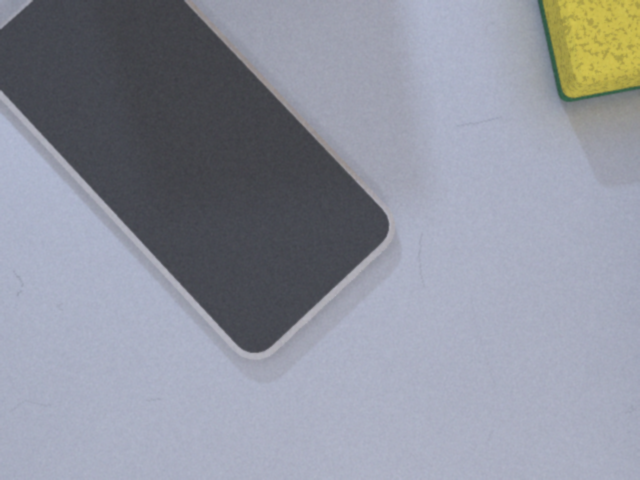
Input: If I'm looking through this camera, how far away is the point at (421, 345), in millimetres?
Output: 394 millimetres.
Input: The point at (39, 298) — depth, in millimetres?
Output: 396 millimetres.
Input: Work out how far the point at (229, 238) is from the camera's viewpoint. Report lengths in millimetres.
Output: 390 millimetres.
Input: How far is the point at (207, 123) from where the picture was taken, in millimetres?
Output: 394 millimetres.
Input: The point at (205, 223) is how far from the camera, in millimetres?
Output: 390 millimetres.
Input: Judging from the image, how far is the point at (207, 123) from the point at (229, 238), in millimetres?
Output: 39 millimetres.
Input: i need the depth for the point at (485, 88)
Report lengths in millimetres.
Output: 404 millimetres.
